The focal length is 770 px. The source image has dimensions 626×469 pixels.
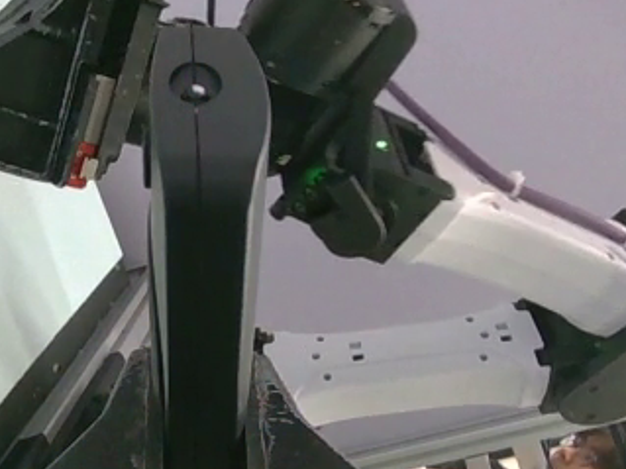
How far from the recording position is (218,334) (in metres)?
0.092

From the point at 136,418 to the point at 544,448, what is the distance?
3.425 ft

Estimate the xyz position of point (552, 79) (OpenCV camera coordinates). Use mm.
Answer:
(237, -155, 805)

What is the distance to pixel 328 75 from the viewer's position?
0.360 m

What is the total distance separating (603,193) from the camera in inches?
33.12

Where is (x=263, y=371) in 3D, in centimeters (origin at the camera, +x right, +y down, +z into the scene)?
(-0.8, 2.3, 12.9)

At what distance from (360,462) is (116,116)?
721 mm

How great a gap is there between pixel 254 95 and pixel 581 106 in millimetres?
781

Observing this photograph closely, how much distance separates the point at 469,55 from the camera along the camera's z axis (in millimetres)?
798

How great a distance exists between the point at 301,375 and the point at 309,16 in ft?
0.904

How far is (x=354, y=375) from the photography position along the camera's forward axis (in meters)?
0.535

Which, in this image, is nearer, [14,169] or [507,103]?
[14,169]

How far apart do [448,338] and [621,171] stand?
0.386m

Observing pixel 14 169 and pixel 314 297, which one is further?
pixel 314 297

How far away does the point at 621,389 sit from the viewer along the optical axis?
0.530m

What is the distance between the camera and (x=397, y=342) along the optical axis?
551 millimetres

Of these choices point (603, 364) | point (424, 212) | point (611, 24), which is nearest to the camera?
point (424, 212)

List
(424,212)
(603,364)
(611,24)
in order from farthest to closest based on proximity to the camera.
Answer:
(611,24) > (603,364) > (424,212)

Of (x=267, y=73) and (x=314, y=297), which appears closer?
(x=267, y=73)

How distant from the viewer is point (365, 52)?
1.183 feet

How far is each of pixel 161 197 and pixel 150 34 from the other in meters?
0.252

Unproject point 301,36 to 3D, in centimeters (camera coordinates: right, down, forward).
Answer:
(-0.6, -8.8, 34.4)

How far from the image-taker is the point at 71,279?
0.641 m
